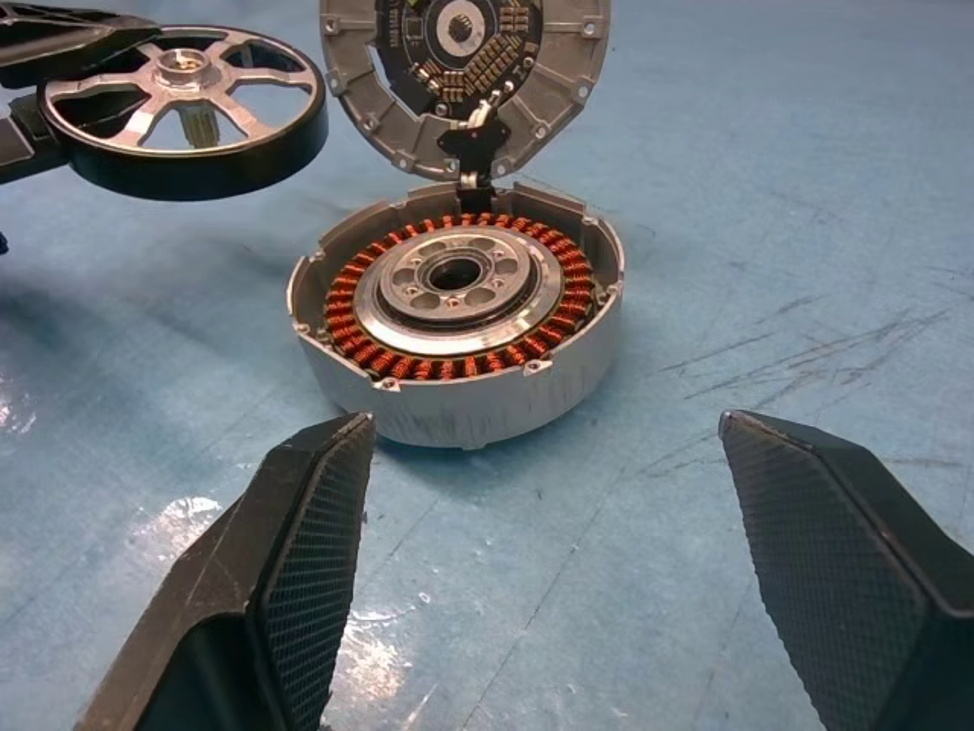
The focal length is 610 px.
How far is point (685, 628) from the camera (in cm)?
13.3
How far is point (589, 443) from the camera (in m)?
0.169
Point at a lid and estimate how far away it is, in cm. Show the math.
Location: (414, 64)
Endpoints: (331, 89), (592, 89)
Span in pixels = 592 - 331 = 261 px
Actual span: about 8.7 cm
Distance = focal length * actual span / span in pixels = 610 * 8.7 / 261 = 20.3 cm
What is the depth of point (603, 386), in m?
0.183
